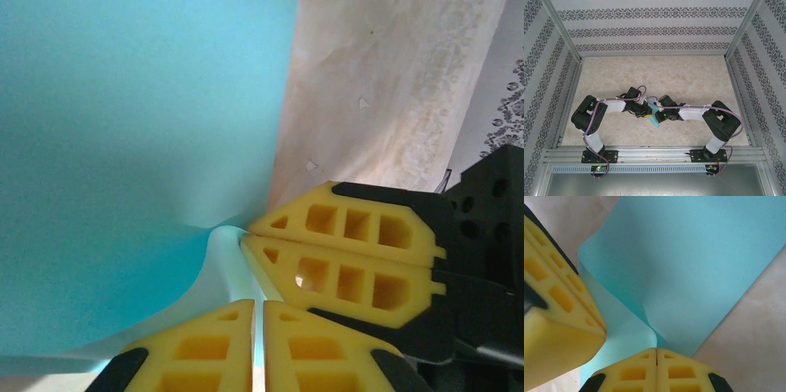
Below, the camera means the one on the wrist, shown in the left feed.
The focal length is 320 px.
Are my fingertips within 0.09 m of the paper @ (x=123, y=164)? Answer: Yes.
